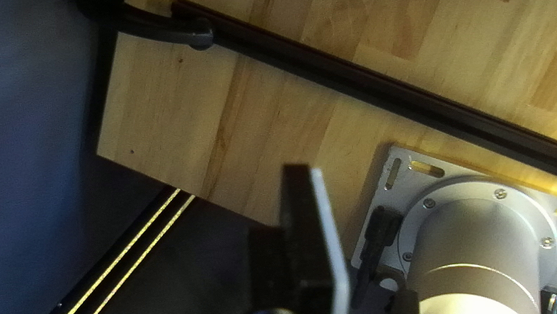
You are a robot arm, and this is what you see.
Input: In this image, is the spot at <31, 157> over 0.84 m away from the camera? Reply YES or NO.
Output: NO.
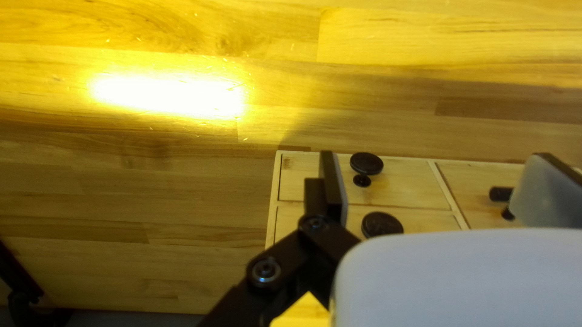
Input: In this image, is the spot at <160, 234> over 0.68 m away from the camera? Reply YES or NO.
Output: NO.
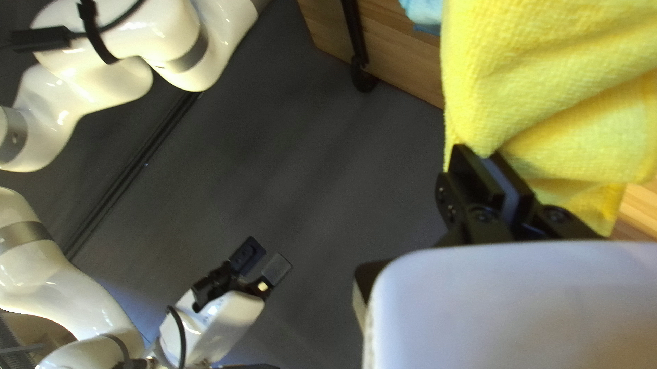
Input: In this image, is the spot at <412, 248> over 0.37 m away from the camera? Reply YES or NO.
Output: YES.
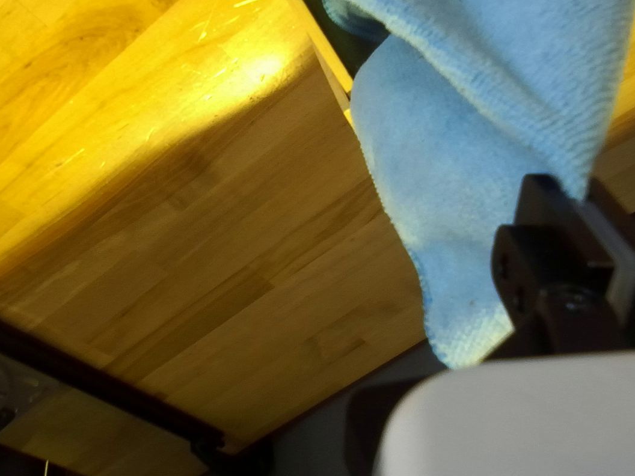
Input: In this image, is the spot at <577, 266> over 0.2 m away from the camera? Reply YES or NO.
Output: NO.
